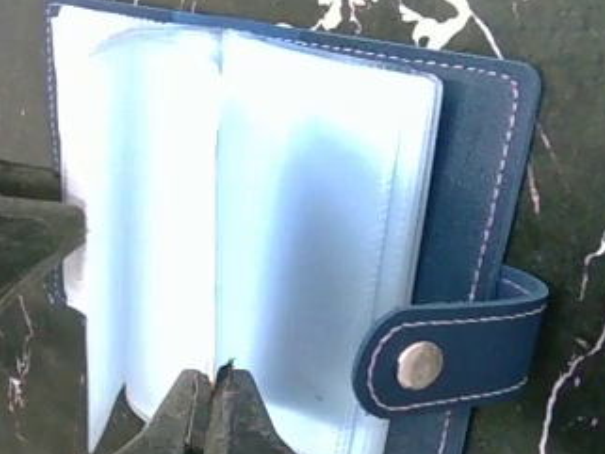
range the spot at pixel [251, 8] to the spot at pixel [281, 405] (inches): 3.9
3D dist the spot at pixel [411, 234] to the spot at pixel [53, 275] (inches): 6.2
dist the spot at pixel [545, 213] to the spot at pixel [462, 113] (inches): 1.1
